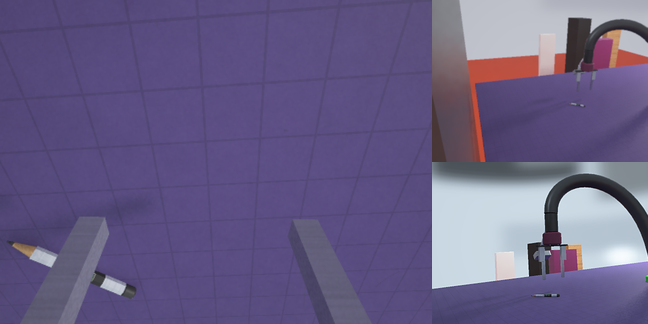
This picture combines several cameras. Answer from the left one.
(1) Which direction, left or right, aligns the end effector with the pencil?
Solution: left
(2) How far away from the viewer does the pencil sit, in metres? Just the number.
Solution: 0.173
